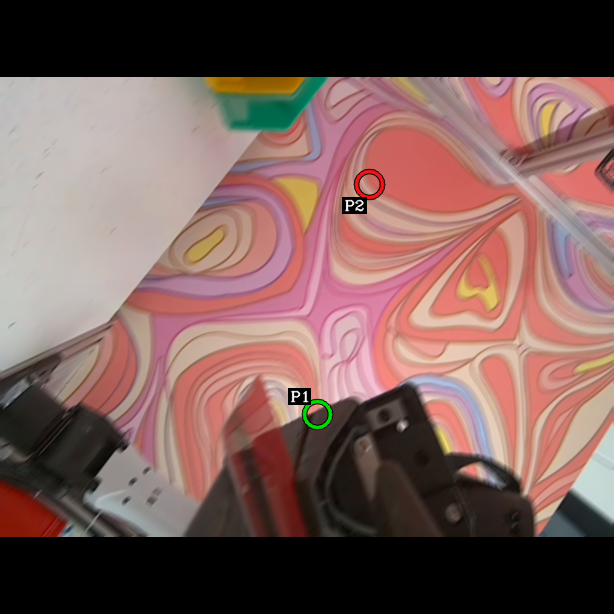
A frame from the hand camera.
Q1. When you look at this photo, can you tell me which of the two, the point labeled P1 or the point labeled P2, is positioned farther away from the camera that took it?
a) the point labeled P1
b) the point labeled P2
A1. b)

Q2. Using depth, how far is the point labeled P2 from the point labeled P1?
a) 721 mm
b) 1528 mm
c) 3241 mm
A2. a)

